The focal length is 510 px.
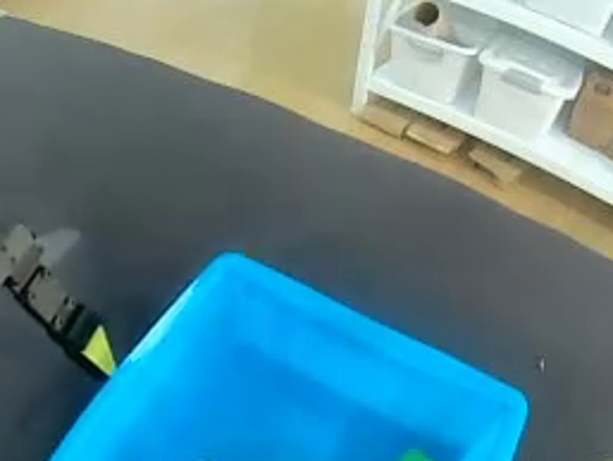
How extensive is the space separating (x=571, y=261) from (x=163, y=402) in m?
0.311

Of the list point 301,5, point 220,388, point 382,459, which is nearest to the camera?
point 382,459

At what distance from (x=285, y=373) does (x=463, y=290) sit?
14.0 centimetres

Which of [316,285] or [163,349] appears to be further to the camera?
[316,285]

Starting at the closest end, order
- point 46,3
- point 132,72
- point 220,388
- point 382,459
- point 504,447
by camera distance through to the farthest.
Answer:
point 504,447 < point 382,459 < point 220,388 < point 132,72 < point 46,3

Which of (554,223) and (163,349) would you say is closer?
(163,349)

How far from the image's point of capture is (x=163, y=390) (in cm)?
24.7

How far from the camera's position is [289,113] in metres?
0.477

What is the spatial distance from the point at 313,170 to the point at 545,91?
1.138 m

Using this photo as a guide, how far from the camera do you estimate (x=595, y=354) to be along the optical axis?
0.980 ft

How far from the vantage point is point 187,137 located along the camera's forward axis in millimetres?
450

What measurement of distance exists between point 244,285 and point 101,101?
0.351 meters

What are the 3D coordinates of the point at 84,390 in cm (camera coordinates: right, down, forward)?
(-14.3, 9.2, 28.3)

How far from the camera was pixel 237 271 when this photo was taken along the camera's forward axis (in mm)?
253

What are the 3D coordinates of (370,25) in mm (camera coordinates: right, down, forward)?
(175, -659, 1515)

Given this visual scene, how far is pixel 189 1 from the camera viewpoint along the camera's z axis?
2.454 m

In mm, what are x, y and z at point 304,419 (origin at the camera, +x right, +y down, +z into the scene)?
(-4, 103, 266)

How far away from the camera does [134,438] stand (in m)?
0.235

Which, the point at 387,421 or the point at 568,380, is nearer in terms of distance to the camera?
the point at 387,421

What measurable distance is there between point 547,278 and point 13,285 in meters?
0.348

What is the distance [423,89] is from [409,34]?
0.210m

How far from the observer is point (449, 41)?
1397 mm

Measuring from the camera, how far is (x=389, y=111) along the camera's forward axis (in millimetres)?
1688
